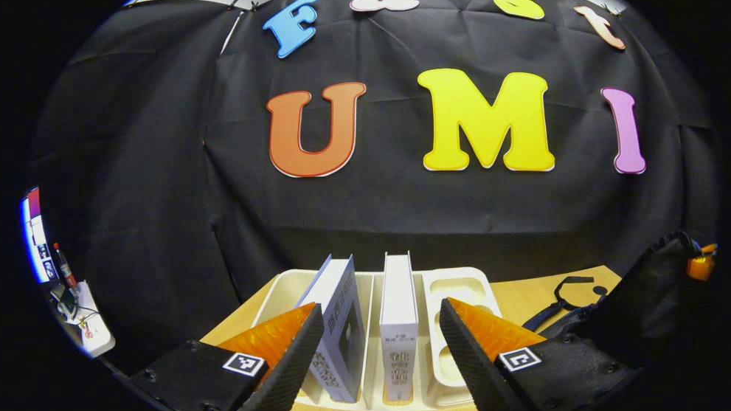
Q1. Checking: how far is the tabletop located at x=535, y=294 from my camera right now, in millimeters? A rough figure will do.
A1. 445 mm.

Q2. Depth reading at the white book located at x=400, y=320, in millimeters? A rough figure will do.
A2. 170 mm.

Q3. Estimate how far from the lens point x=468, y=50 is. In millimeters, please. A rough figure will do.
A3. 428 mm.

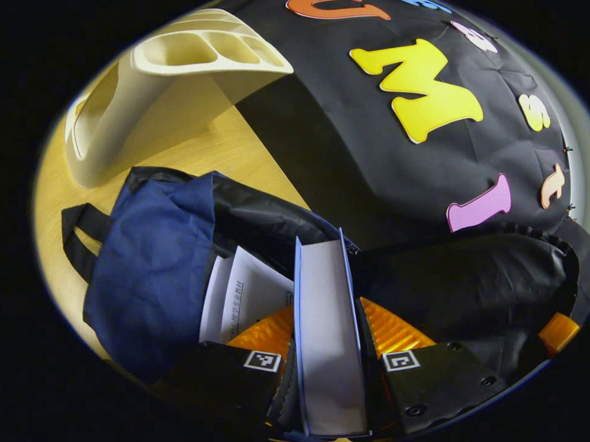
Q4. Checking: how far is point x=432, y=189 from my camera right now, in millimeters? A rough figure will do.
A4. 414 mm.

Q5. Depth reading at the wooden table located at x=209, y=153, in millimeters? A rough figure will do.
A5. 273 mm.

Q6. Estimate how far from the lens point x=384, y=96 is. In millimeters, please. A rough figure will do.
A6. 339 mm.

